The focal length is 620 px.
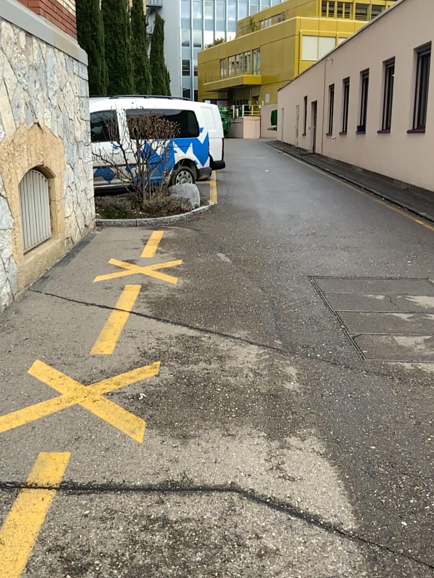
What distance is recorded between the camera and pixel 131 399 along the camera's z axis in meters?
3.44

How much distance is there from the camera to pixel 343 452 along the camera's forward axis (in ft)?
9.77

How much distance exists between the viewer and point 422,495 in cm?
265

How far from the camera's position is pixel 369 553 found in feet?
7.53

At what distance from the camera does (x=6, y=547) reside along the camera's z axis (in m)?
2.27

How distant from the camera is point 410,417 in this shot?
3350 millimetres

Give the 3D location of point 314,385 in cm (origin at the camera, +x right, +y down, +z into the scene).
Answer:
(59, 58, 373)

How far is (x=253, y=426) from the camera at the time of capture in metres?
3.21

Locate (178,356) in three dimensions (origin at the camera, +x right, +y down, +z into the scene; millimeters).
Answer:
(-256, 446, 4099)

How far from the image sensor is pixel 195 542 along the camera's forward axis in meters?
2.33

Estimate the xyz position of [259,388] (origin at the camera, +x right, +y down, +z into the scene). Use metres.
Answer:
(0.25, 0.59, 3.66)

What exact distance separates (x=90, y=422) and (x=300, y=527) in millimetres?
1255

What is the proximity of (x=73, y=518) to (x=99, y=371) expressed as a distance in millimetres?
1475

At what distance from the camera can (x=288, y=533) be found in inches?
93.9
